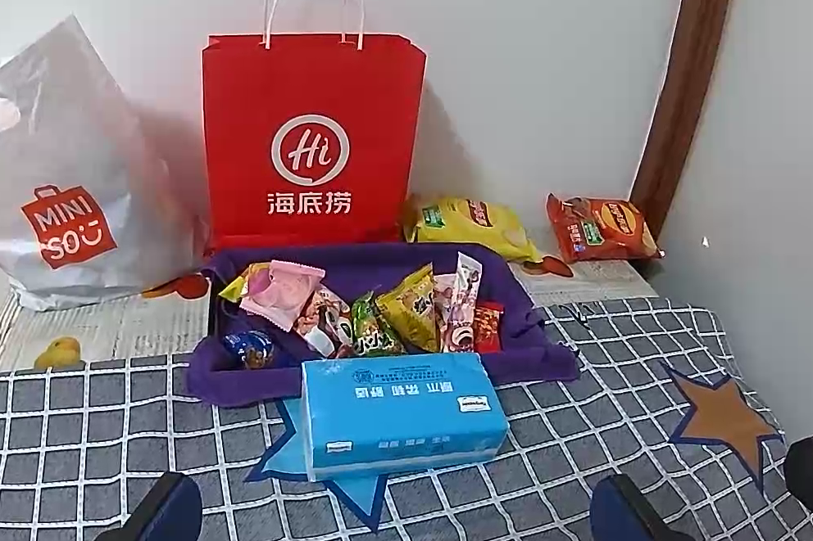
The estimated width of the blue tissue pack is 3.7 inches.
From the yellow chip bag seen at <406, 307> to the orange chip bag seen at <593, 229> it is 15.7 inches.
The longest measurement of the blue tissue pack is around 6.1 inches.
